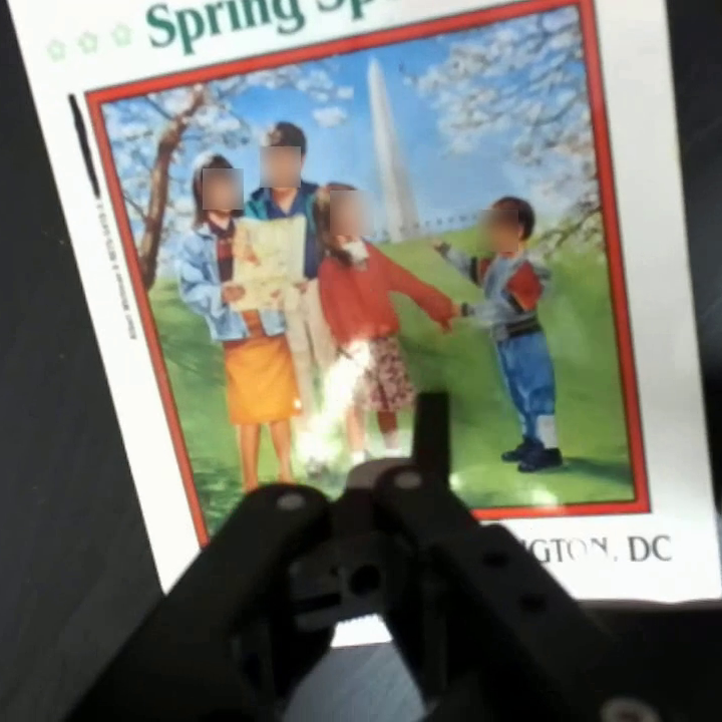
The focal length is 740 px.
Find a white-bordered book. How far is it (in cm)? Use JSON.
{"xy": [449, 126], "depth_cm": 15.9}
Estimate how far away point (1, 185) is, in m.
0.179
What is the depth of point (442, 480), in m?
0.126
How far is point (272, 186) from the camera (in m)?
0.168
